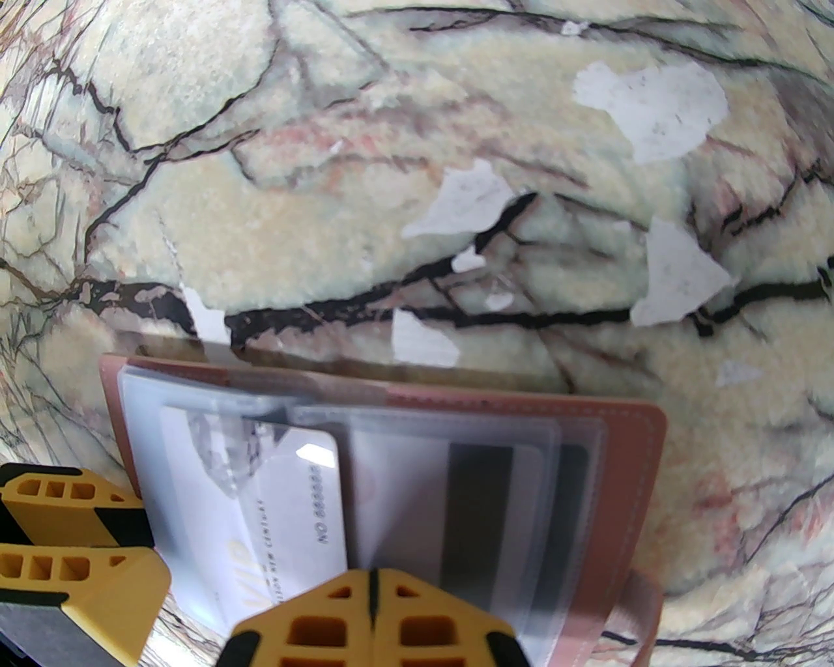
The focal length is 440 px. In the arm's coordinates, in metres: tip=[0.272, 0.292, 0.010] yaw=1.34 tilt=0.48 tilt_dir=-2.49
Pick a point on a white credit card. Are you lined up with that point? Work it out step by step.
White credit card: at (256, 487)
Spot straight below the gripper: (397, 541)
Gap right in the image ~ -0.038 m
Gap up in the image ~ 0.008 m
Image right, in the arm's axes = (cos(yaw), sin(yaw)) = (cos(1.34), sin(1.34)) = (0.229, 0.973)
Image up, in the arm's axes = (-sin(yaw), cos(yaw)) = (-0.973, 0.229)
Move = gap right * image right + gap up * image up = -0.038 * (0.229, 0.973) + 0.008 * (-0.973, 0.229) = (-0.016, -0.035) m
New position = tip + move = (0.272, 0.292) + (-0.016, -0.035) = (0.256, 0.257) m
Distance to move = sqrt((-0.016)**2 + (-0.035)**2) = 0.038 m
Lined up (within 0.02 m)? 0.038 >= 0.02, so no
